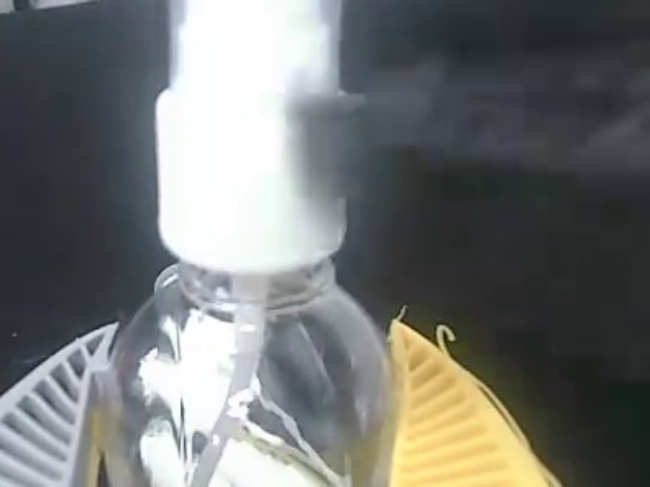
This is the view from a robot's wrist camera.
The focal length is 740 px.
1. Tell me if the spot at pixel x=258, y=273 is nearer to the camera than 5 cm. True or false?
false
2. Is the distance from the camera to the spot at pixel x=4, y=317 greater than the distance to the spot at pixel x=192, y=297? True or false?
true
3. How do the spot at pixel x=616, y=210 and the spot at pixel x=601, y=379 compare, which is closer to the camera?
the spot at pixel x=601, y=379
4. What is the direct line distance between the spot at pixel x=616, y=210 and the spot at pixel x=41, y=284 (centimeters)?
about 31.7 cm
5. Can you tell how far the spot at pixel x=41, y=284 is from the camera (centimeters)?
about 30.3 cm
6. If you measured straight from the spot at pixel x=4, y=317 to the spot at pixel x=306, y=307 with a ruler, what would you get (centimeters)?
about 22.3 cm
